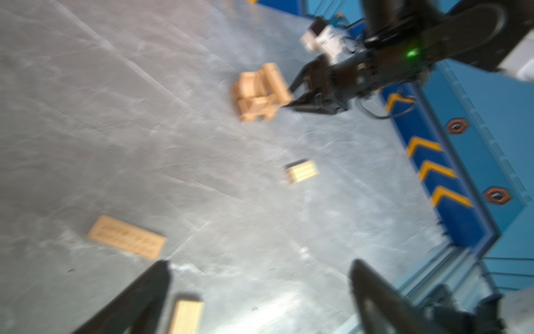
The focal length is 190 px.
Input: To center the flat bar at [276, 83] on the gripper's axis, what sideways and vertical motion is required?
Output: Right by 3.1 cm, then up by 5.7 cm
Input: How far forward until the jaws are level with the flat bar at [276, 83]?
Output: Around 28.5 cm
